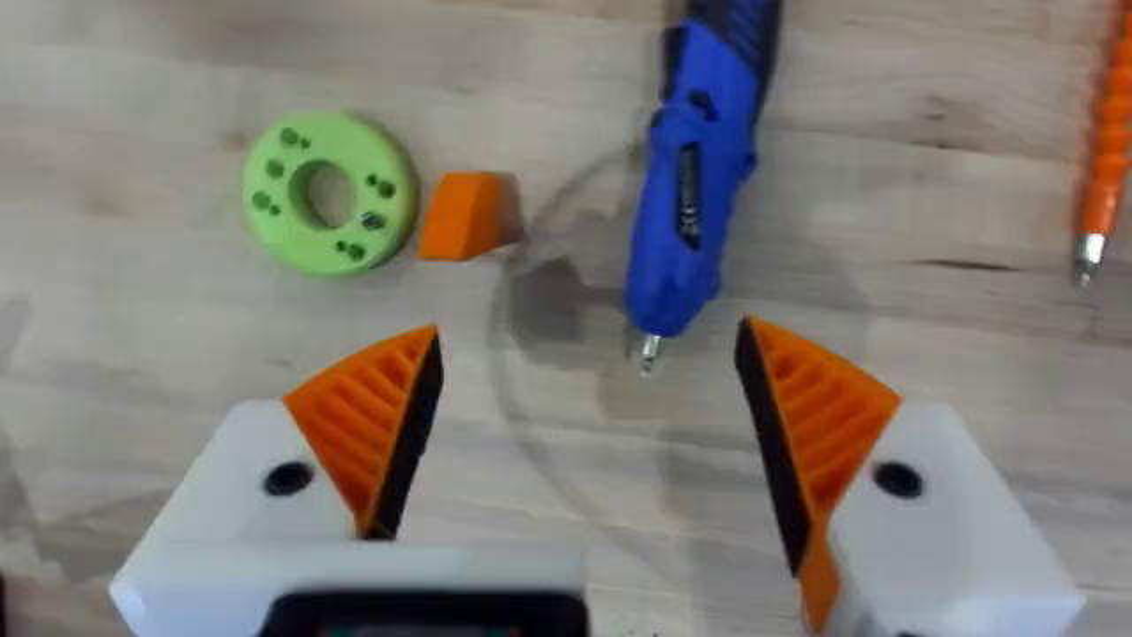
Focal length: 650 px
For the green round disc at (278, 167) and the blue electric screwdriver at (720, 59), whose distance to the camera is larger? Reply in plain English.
Checking the green round disc at (278, 167) against the blue electric screwdriver at (720, 59), the farther from the camera turns out to be the green round disc.

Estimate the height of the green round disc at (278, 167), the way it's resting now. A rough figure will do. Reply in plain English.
The green round disc at (278, 167) rises 21 mm from the table.

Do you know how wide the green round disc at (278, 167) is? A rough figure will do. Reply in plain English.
The span of the green round disc at (278, 167) from edge to edge is 90 mm.

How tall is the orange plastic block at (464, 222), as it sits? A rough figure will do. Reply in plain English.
The orange plastic block at (464, 222) rises 88 mm from the table.

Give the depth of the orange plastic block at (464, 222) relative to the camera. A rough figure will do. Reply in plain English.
The camera's distance to the orange plastic block at (464, 222) comes out to 285 mm.

